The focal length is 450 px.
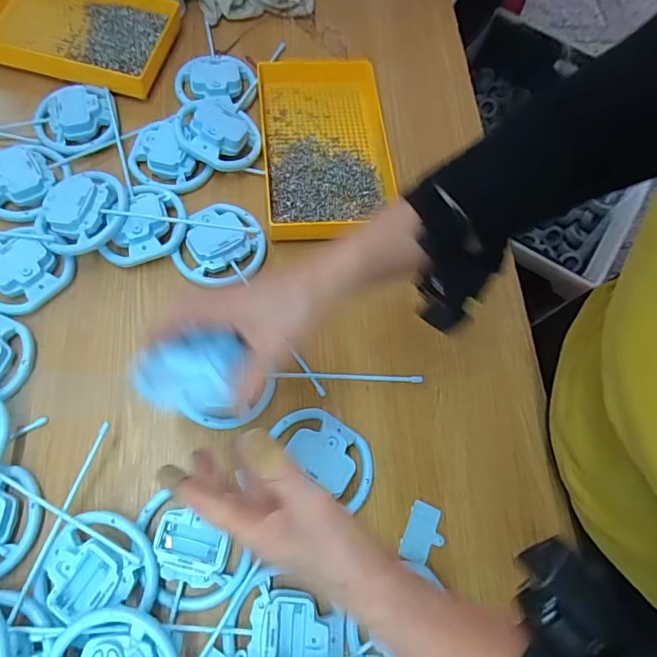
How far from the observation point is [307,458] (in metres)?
0.41

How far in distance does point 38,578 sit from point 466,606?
33.6 cm

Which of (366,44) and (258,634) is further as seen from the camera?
(366,44)

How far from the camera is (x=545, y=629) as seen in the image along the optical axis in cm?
25.3

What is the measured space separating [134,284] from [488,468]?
1.353ft

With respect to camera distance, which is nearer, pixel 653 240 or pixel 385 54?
pixel 653 240

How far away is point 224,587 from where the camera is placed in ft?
1.23

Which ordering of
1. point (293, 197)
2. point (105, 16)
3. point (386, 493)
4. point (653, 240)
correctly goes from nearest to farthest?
point (653, 240) → point (386, 493) → point (293, 197) → point (105, 16)

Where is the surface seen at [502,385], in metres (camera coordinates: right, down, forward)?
(0.176, 0.061, 0.511)

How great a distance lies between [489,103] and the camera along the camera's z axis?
142.6cm

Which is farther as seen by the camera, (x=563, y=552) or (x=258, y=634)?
(x=258, y=634)

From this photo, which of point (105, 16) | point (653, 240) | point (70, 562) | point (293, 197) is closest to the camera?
point (653, 240)

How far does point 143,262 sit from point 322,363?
22.6cm

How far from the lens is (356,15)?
0.75 m

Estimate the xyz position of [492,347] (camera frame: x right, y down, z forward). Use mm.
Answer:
(170, 21, 522)

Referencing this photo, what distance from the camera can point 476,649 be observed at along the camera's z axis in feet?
0.78

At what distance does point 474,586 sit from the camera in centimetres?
42.9

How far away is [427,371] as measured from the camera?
19.67 inches

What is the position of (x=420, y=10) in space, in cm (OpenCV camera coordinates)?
(14.9, -55.6, 84.2)

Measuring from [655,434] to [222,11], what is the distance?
75.5 cm

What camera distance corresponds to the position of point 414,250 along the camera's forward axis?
1.100ft

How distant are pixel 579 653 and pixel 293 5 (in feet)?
2.70

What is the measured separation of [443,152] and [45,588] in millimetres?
891
